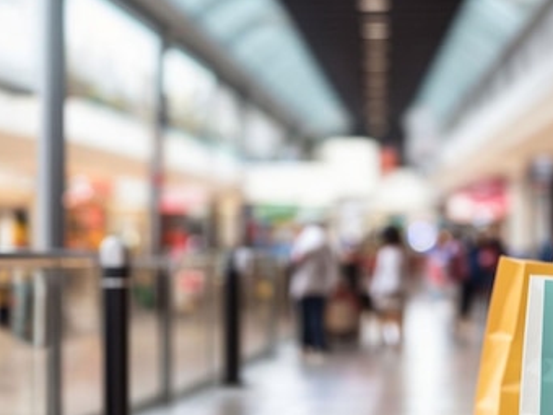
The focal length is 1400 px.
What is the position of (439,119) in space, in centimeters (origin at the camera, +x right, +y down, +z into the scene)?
(539, -289, 4594)

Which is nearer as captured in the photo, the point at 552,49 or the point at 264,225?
the point at 552,49

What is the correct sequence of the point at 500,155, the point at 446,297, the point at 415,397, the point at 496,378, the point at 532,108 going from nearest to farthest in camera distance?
the point at 496,378 → the point at 415,397 → the point at 532,108 → the point at 500,155 → the point at 446,297

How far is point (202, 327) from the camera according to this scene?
45.2 feet

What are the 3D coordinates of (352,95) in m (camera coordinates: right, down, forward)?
(1.96, -2.90, 36.20)

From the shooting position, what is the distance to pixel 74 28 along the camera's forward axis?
15025mm

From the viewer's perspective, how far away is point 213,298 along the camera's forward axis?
14.2m

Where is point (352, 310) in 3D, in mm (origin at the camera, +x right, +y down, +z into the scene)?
(1077, 1460, 19838)

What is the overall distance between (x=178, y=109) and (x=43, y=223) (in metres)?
9.45

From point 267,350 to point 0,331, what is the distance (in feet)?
28.4

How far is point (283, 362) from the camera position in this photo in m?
16.9

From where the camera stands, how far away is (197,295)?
1363cm

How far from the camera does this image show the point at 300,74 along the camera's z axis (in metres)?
32.1

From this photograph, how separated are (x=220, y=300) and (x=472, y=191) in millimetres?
34006

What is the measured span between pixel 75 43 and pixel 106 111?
264cm

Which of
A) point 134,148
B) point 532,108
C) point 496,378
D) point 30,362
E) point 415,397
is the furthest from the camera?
point 532,108

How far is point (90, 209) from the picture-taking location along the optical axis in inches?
751

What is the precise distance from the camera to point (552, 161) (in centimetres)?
3218

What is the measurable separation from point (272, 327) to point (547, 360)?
467 inches

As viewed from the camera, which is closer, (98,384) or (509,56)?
(98,384)

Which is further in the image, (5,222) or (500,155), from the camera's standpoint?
(500,155)

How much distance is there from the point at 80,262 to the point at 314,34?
11.9 metres

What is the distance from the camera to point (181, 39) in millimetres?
20812
